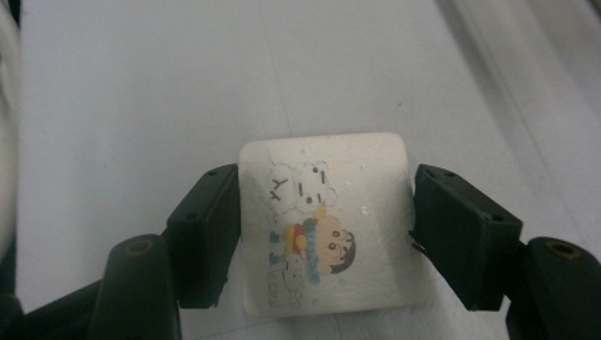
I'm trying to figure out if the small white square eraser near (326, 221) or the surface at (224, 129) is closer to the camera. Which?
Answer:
the small white square eraser near (326, 221)
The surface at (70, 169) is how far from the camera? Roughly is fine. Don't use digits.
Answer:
one hundred twenty-one millimetres
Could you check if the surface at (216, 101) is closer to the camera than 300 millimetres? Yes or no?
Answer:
yes
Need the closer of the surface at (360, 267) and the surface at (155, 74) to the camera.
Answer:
the surface at (360, 267)
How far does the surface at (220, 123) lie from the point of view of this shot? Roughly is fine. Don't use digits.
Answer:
one hundred twenty-five millimetres
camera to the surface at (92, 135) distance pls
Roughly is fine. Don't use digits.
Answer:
one hundred twenty-five millimetres
